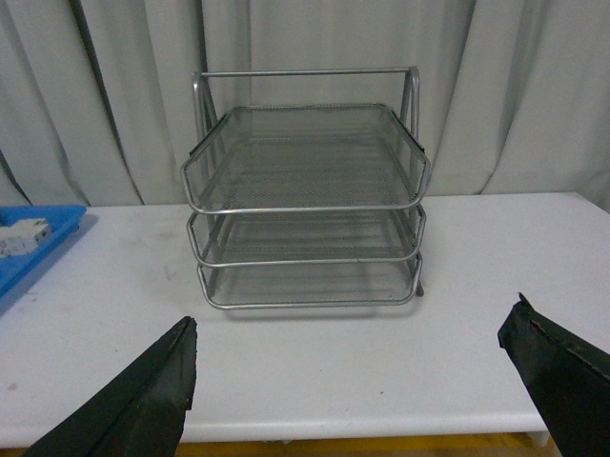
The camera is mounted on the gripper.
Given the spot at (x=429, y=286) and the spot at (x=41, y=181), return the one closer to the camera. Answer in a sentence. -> The spot at (x=429, y=286) is in front.
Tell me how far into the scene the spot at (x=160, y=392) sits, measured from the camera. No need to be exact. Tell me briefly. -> 0.08 m or so.
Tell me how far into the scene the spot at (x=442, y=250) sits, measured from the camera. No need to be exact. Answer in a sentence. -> It's about 0.58 m away.
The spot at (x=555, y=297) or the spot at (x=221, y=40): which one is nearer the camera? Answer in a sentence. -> The spot at (x=555, y=297) is in front.
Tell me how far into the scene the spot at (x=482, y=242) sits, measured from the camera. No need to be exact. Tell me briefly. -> Approximately 0.60 m.
